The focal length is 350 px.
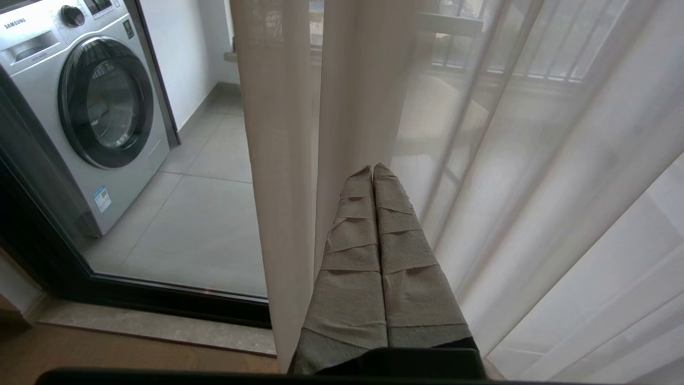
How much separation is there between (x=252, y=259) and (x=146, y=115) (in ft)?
2.502

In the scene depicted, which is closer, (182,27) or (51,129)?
(51,129)

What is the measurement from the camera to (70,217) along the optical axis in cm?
117.6

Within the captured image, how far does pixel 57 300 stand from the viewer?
3.786ft

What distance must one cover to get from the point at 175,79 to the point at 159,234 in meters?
0.778

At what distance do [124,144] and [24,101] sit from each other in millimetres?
407

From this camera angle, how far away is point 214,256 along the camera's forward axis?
1.364 metres

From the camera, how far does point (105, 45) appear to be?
117.5 centimetres

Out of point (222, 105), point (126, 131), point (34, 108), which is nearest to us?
point (34, 108)

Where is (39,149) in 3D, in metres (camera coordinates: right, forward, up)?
(-0.908, 1.020, 0.153)

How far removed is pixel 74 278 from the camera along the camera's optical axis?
1143 millimetres

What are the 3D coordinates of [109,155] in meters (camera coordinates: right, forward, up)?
(-0.870, 1.267, 0.167)

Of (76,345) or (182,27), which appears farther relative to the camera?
(182,27)

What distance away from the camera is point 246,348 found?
3.603ft

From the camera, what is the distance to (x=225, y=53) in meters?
1.995

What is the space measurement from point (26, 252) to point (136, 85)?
0.716 metres

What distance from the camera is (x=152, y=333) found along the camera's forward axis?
1.106 meters
